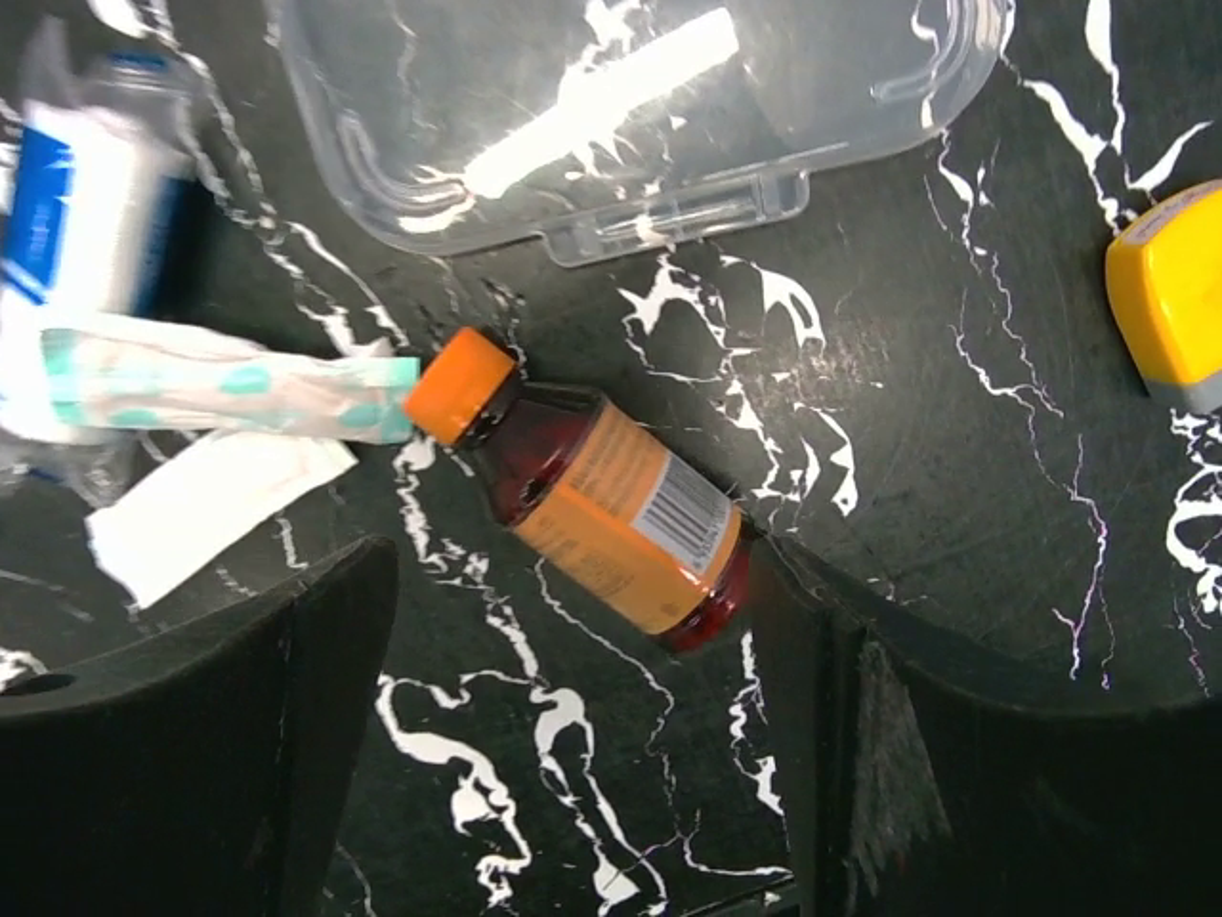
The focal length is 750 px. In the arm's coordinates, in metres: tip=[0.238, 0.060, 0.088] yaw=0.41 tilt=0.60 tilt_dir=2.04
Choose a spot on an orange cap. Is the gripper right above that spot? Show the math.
Orange cap: pixel (468, 371)
Going straight down, the gripper lands at: (580, 496)
Offset right in the picture ≈ -0.028 m
Offset up in the picture ≈ 0.029 m
Picture right, in the arm's axes = (cos(yaw), sin(yaw)) = (cos(0.41), sin(0.41)) = (0.917, 0.399)
Picture up, in the arm's axes = (-sin(yaw), cos(yaw)) = (-0.399, 0.917)
Move = offset right · picture right + offset up · picture up = -0.028 · (0.917, 0.399) + 0.029 · (-0.399, 0.917) = (-0.037, 0.015) m
Target = tip + move = (0.238, 0.060) + (-0.037, 0.015) = (0.201, 0.075) m
Distance to move = √((-0.037)² + 0.015²) = 0.040 m
Lined up (within 0.02 m)? 0.040 ≥ 0.02, so no
